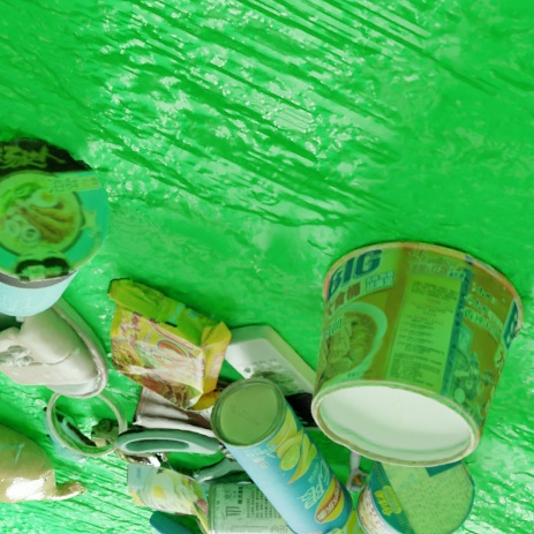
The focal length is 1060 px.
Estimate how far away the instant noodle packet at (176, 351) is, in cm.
91.4
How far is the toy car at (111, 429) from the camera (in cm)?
114.5
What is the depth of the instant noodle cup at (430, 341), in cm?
77.6
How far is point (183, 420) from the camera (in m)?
1.018
